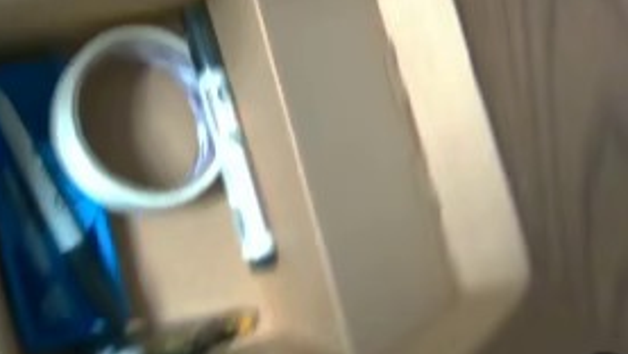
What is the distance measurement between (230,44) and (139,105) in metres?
0.07

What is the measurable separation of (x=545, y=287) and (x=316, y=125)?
0.21 m

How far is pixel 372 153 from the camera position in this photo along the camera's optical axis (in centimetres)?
37.6

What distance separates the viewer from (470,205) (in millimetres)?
423

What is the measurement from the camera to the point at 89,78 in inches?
14.97

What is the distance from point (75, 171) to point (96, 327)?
0.08 m

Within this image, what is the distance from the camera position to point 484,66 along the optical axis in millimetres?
460

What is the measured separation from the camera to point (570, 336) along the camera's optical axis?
46.6 centimetres

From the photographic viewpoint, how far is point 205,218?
0.40 m

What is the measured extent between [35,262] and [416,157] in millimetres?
212

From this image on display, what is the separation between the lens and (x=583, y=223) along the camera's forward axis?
47.4cm

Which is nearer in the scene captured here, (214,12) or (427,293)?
(214,12)

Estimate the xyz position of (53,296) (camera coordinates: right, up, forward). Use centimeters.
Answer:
(-12.6, -5.8, 34.5)

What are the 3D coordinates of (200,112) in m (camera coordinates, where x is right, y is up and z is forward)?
(-0.062, 0.035, 0.395)

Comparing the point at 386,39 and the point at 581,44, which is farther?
the point at 581,44

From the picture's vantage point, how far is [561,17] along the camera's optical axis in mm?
478

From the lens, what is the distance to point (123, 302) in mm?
363

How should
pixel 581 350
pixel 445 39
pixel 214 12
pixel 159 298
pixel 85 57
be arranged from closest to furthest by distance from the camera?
1. pixel 85 57
2. pixel 214 12
3. pixel 159 298
4. pixel 445 39
5. pixel 581 350

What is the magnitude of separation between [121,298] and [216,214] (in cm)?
7.0

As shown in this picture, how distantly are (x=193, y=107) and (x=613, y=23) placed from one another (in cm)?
27.6

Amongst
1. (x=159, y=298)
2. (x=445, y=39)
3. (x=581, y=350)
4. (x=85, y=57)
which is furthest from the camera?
(x=581, y=350)

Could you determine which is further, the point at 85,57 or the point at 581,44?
the point at 581,44

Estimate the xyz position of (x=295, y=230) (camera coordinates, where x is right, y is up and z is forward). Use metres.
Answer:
(-0.009, -0.024, 0.336)
